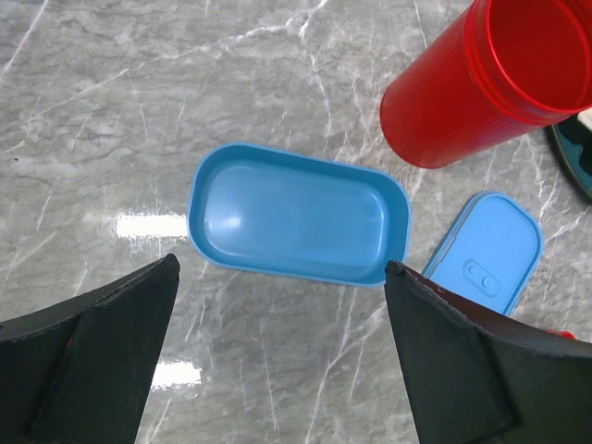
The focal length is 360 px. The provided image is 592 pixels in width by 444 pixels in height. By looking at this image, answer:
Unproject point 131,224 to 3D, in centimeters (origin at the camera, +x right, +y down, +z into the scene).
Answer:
(-14.2, 0.0, 31.3)

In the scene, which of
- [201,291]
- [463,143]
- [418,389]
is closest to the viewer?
[418,389]

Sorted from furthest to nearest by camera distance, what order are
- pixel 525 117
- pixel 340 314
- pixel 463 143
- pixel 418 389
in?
1. pixel 340 314
2. pixel 463 143
3. pixel 525 117
4. pixel 418 389

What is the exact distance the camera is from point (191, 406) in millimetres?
311

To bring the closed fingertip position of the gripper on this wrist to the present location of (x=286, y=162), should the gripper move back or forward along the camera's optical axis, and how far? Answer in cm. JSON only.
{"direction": "forward", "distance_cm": 17.7}

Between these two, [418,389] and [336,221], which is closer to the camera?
[418,389]

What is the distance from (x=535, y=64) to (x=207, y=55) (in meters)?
0.282

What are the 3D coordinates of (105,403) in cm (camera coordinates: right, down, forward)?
(-5.0, 4.7, 9.5)

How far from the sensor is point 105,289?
0.108 metres

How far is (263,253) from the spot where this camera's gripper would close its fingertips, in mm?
182

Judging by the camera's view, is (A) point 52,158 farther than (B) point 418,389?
Yes

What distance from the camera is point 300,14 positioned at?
1.193 ft

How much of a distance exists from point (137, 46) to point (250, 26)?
10.8cm

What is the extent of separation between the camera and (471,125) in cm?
27.0

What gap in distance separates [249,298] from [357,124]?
0.201 meters

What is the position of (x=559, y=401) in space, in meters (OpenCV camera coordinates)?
(0.040, 0.027, 0.055)

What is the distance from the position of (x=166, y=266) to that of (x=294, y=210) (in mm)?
210

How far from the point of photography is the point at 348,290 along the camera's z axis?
0.348 m

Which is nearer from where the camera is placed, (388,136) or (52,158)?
(52,158)

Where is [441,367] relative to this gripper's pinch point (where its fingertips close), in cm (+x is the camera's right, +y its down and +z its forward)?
(4.4, 1.9, -5.7)

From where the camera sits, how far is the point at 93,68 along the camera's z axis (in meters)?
0.318

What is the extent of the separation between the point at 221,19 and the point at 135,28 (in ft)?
0.260

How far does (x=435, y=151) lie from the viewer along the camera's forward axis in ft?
1.063

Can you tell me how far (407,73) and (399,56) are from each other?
73mm

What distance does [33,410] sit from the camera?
0.227 feet

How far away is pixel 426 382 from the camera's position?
0.102m

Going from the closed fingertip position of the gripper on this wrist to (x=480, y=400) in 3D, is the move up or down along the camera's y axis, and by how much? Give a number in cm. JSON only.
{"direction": "down", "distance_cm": 1.8}
